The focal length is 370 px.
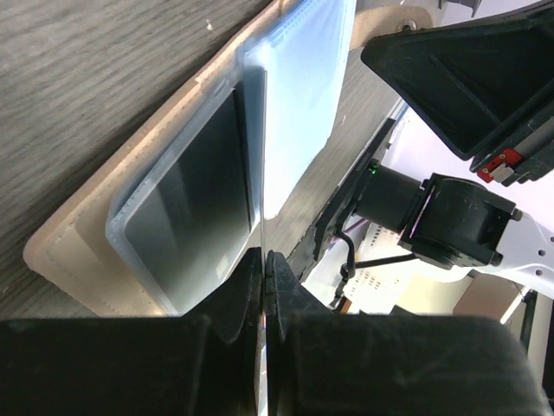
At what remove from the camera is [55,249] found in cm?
7.9

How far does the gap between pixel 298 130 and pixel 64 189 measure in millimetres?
112

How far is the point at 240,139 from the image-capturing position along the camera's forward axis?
0.13 m

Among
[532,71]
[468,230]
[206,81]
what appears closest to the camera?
[206,81]

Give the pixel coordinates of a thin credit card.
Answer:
(263, 173)

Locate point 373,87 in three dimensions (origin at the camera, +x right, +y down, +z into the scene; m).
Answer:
(0.080, -0.100, 0.311)

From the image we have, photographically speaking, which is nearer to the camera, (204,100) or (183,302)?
(204,100)

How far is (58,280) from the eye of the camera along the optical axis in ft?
0.28

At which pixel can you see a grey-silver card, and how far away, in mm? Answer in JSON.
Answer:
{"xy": [190, 199], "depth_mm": 121}

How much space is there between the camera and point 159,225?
0.11 m

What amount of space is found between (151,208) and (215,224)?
0.139 feet

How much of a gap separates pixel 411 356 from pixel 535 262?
39.0cm

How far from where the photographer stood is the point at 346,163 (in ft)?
1.17

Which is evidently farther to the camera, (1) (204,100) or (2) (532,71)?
(2) (532,71)

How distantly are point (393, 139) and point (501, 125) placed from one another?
0.34 m

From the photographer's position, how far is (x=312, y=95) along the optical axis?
0.17m

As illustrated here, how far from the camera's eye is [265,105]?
0.432 ft

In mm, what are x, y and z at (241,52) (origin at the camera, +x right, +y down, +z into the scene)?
(-11, -46, 111)

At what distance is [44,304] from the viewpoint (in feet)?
0.29
